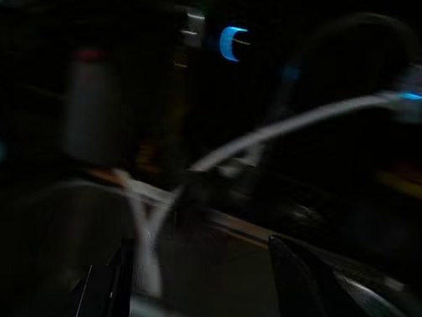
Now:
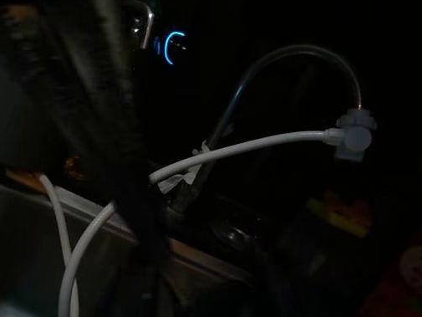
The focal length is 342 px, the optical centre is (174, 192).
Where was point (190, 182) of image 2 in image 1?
[253, 165]
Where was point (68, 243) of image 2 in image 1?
[145, 227]
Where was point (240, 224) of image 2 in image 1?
[307, 202]
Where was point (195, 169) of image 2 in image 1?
[254, 152]
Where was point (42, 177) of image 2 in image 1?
[116, 170]
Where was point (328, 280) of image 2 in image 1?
[408, 254]
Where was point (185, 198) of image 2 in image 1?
[251, 181]
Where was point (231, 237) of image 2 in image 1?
[299, 214]
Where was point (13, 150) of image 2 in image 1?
[93, 150]
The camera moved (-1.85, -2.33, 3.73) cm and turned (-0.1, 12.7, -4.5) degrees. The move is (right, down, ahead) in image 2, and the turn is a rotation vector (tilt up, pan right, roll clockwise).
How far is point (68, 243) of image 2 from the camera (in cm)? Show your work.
Same point in image 1: (145, 227)
Lens distortion: small
With the camera's turn undone = (145, 227) rotated by (0.1, -12.7, 4.5) degrees = (63, 222)
Disparity in y = 222 - 243 = -21 px
Pixels from centre = 222 - 192 = 30 px
Depth = (focal length * move down - pixels from centre * move ahead) / disparity = (342 * (-2.33) - 30 * 3.73) / (-21) = (-796.86 - 111.9) / (-21) = -908.76 / (-21) = 43.3 cm
